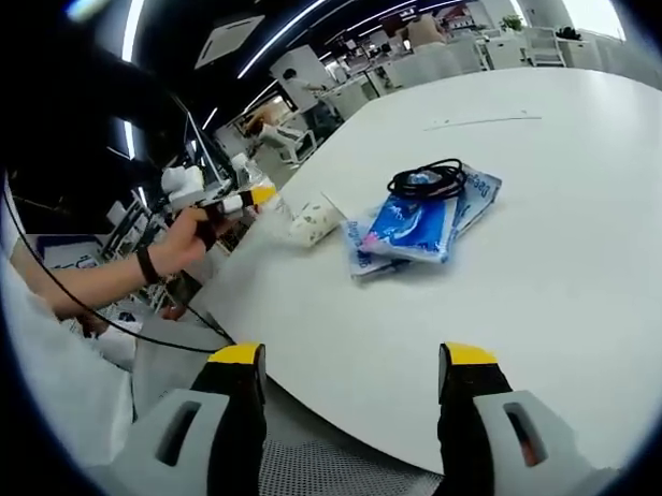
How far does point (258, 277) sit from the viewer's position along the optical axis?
0.42 m

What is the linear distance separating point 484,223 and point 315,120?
4.00 m

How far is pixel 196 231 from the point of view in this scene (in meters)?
0.32

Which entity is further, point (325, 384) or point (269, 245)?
point (269, 245)

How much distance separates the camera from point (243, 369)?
79mm

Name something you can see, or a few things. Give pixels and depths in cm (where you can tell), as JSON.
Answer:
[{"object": "worktop", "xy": [571, 241]}, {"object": "packet", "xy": [417, 224], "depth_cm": 23.7}, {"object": "cup", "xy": [314, 220], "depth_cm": 34.4}]

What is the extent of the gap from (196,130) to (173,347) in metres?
0.53

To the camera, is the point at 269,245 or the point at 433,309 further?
the point at 269,245

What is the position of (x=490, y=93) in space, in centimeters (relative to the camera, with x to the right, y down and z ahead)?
(44.0, -43.8, 40.7)

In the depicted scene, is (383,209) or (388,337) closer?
(388,337)

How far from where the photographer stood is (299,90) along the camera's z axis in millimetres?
3164

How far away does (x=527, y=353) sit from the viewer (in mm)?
114

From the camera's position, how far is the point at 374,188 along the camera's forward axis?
1.294 ft

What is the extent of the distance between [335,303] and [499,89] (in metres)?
0.73

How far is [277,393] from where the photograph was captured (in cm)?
22.9

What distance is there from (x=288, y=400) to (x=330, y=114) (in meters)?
4.02

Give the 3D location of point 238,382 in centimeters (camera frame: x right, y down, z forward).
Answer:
(-3.6, 5.1, 7.1)

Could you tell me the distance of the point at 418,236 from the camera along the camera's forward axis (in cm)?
23.0
